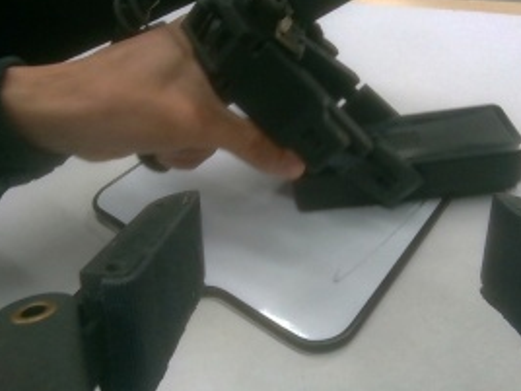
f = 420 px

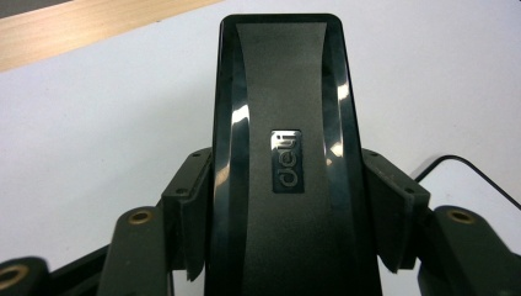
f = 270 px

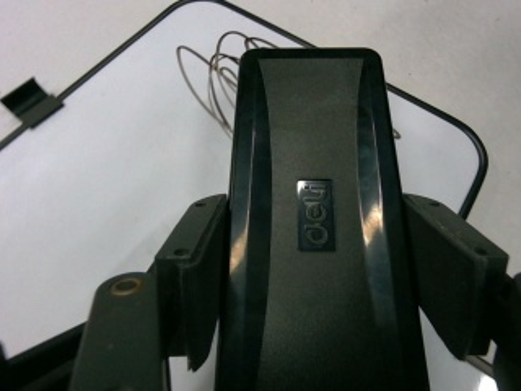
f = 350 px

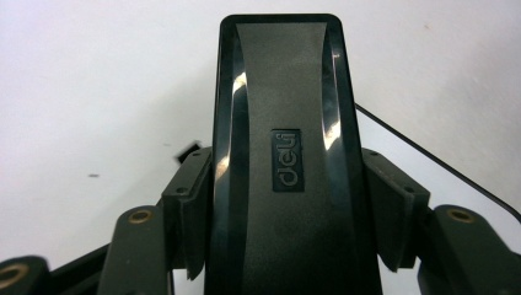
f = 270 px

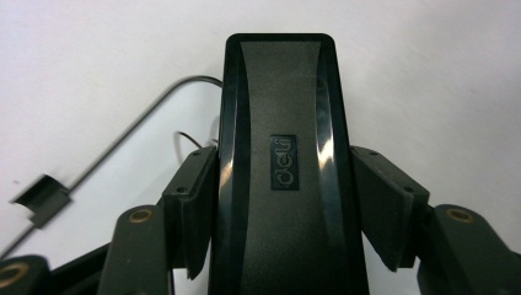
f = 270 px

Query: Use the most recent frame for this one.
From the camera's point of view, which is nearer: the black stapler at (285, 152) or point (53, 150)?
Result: The black stapler at (285, 152).
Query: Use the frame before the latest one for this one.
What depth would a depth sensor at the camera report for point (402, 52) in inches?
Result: It's 8.2 in away.
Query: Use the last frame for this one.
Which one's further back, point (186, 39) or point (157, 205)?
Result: I think point (186, 39).
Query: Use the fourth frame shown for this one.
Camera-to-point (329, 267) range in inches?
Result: That's 2.8 in.
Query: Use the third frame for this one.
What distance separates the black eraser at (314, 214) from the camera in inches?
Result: Somewhere near 3.3 in.
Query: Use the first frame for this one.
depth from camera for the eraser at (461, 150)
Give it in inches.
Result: I'd estimate 8.4 in.
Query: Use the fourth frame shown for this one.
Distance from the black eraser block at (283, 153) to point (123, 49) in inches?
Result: Looks like 6.8 in.
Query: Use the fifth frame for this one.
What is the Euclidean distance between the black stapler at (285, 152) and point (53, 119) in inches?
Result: 5.2 in
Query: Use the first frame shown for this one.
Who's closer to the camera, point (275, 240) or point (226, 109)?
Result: That would be point (226, 109).
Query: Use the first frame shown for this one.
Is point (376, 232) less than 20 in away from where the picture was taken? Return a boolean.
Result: True
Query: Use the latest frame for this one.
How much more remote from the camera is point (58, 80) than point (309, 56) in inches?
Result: Looks like 2.0 in.
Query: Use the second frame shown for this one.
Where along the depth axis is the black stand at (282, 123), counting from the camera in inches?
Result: About 3.3 in from the camera.
